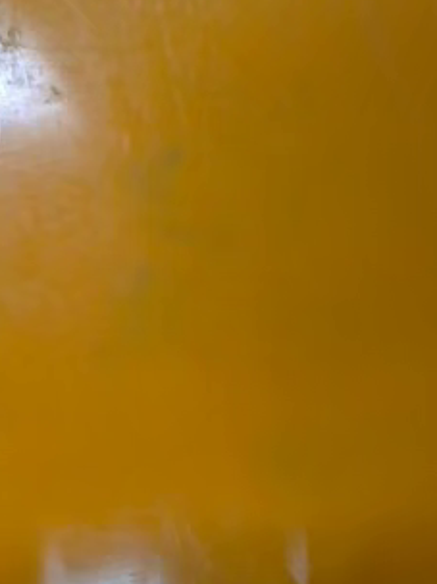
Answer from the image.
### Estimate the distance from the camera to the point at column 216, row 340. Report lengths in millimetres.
92 millimeters.

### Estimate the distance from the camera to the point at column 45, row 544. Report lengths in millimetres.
98 millimeters.

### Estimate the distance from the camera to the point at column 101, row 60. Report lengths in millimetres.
83 millimeters.

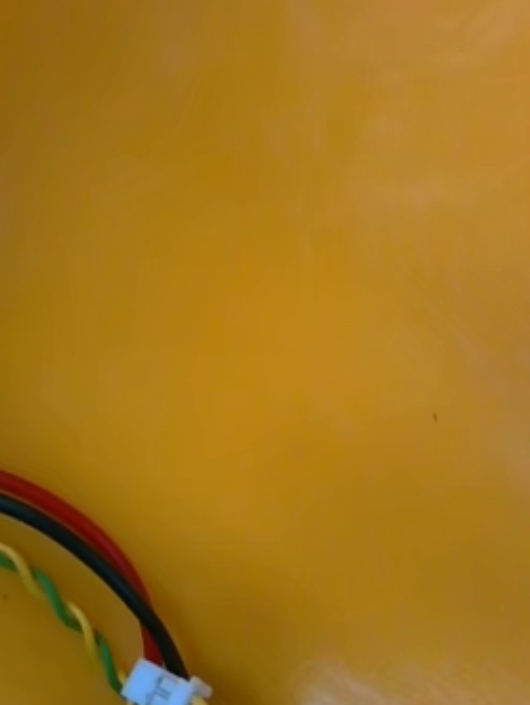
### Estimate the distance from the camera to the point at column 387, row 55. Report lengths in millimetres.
80 millimeters.

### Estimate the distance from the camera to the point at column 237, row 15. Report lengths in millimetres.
79 millimeters.

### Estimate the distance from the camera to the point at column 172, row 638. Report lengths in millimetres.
96 millimeters.

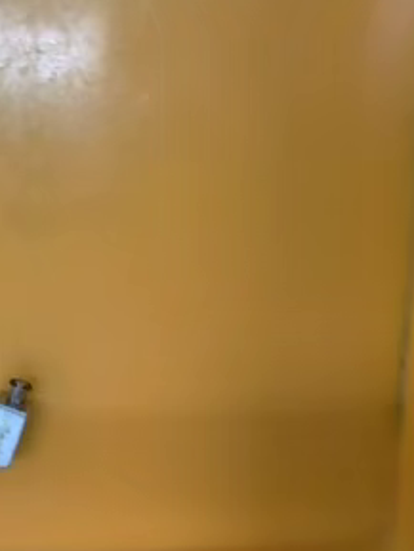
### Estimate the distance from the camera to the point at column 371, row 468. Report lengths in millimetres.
245 millimeters.

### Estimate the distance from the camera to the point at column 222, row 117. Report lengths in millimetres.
217 millimeters.

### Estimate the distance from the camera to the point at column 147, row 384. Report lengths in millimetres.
235 millimeters.

